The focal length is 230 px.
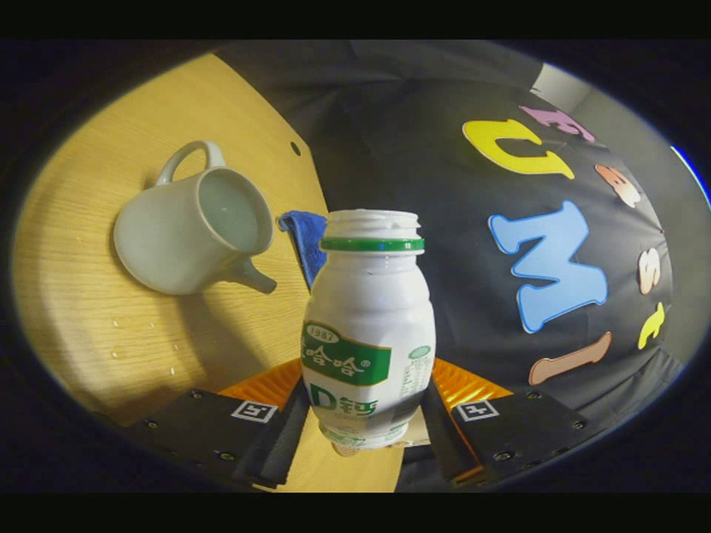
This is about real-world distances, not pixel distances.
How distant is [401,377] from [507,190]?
24.00 inches

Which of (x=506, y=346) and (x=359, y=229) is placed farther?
(x=506, y=346)

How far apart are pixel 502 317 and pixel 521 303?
6.8 cm

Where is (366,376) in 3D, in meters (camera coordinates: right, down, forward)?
(0.005, 0.049, 0.079)

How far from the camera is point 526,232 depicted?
43.4 cm

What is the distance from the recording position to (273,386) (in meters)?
0.09

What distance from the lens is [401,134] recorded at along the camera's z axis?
1.688 feet

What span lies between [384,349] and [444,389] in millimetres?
50

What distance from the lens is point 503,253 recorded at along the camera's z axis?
442 mm

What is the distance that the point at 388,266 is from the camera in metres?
0.08

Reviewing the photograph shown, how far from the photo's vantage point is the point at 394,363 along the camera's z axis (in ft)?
0.27

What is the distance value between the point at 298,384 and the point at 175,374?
8.4 centimetres

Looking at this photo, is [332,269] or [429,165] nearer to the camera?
[332,269]

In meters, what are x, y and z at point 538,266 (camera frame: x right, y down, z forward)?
(0.469, -0.014, 0.419)

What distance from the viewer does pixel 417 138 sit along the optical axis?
1.654 ft

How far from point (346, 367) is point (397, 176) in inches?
21.16

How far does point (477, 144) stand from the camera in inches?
18.26

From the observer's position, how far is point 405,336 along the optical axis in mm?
80

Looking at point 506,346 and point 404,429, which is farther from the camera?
point 506,346

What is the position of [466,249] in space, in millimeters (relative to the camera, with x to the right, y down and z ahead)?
(250, -47, 461)

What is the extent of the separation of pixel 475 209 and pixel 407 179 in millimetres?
184
